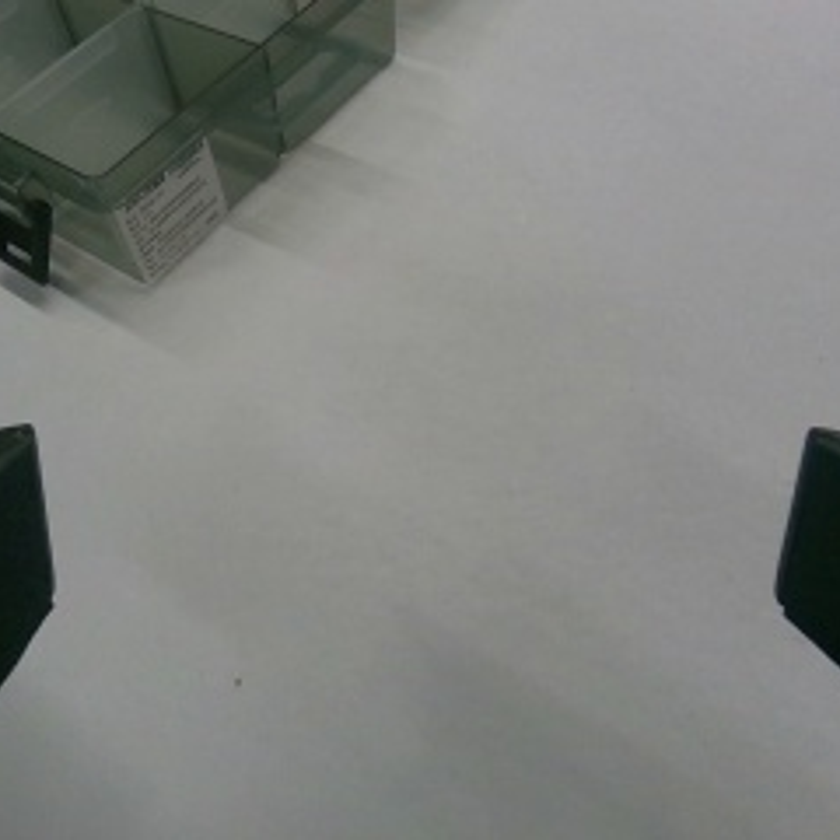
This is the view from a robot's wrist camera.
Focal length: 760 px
Does the white printed label at (173,215) measure less than 0.044 meters from side to side? Yes or no?
yes

